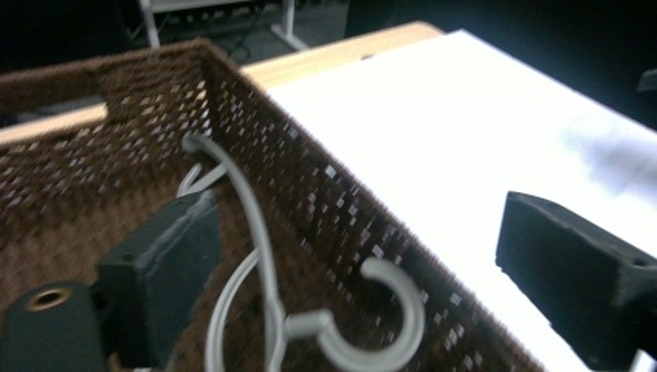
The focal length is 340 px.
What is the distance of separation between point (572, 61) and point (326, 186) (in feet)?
3.166

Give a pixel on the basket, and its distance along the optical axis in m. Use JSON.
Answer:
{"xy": [326, 186], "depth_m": 0.234}

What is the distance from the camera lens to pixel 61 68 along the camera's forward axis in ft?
0.779

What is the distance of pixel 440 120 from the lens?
482 millimetres

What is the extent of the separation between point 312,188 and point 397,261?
8.4 cm

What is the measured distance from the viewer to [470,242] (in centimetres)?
34.8

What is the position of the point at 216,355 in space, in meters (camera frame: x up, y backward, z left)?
(-0.116, -0.229, 0.077)

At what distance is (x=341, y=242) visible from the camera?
24.9 cm

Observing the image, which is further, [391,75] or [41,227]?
[391,75]

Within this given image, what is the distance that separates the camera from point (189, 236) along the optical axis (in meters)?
0.076

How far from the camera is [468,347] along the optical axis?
178mm

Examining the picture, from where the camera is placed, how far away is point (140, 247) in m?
0.064

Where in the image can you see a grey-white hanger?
(257, 233)

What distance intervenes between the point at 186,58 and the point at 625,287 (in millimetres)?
318

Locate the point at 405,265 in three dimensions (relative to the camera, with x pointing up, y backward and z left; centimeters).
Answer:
(-4.7, -19.9, -4.5)

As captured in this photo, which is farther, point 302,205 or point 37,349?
point 302,205

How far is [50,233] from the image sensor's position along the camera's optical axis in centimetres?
27.5

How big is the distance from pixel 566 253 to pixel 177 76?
12.30 inches

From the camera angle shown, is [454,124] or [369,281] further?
[454,124]
